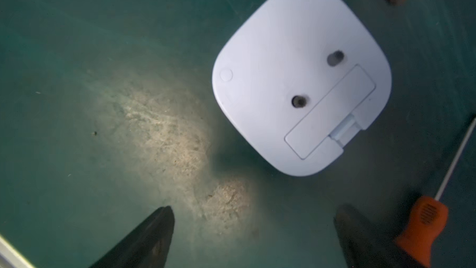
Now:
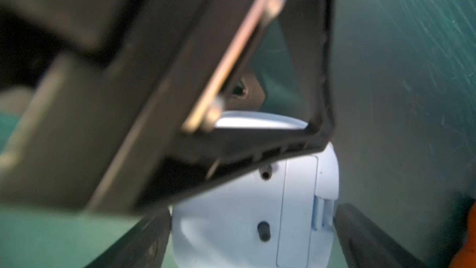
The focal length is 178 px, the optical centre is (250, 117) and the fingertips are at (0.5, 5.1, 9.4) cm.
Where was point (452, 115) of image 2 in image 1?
[417, 113]
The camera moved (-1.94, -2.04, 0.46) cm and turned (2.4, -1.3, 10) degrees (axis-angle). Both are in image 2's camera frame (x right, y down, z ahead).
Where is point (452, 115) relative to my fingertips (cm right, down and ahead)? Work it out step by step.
Same point in image 1: (417, 113)
Lens distortion: small
Corrected for the turn = (417, 113) rotated by (-2.4, 1.3, -10) degrees = (421, 91)
Parallax in x = 421 − 452 = -31 px
Pixels from centre = 421 − 250 = 171 px
Depth = (focal length × move right − pixels from centre × move ahead) ÷ parallax = (178 × (-1.94) − 171 × 0.46) ÷ (-31) = (-345.32 − 78.66) ÷ (-31) = -423.98 ÷ (-31) = 13.7 cm
Right of the camera = (x − centre x) × depth ÷ focal length = (452 − 250) × 13.7 ÷ 178 = 15.5 cm
Down from the camera = (y − centre y) × depth ÷ focal length = (115 − 117) × 13.7 ÷ 178 = -0.2 cm
From the fingertips = (right, down, depth) − fingertips = (15.5, -0.2, 13.7) − (0.5, 5.1, 9.4) = (15.0, -5.3, 4.3) cm
Would closing now pinch that exact spot? no
